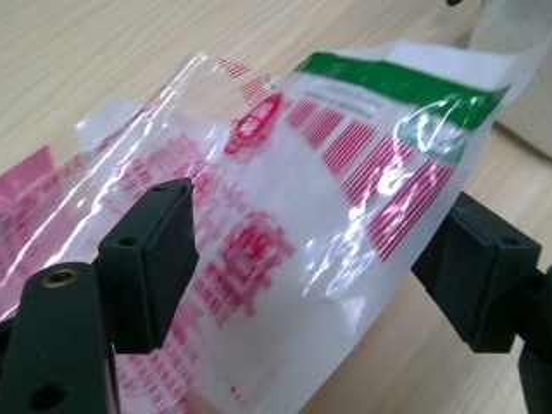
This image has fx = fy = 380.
**Question:** Please verify whether the lens is less than 6.6 cm from the spot at pixel (525, 152). Reply YES or NO.
**Answer:** NO

**Question:** Quick one: the spot at pixel (364, 197) or the spot at pixel (549, 100), which is farther out from the camera?
**Answer:** the spot at pixel (549, 100)

**Question:** Give me the range from the camera to the spot at pixel (125, 332).
**Answer:** ~7.1 cm

**Question:** I'm checking: the spot at pixel (487, 371) further than 8.1 cm from the camera? Reply YES or NO.
**Answer:** YES

**Question:** Camera distance of the spot at pixel (292, 268)?
**Answer:** ~10.5 cm

**Question:** Camera distance of the spot at pixel (332, 250)?
**Answer:** ~10.1 cm

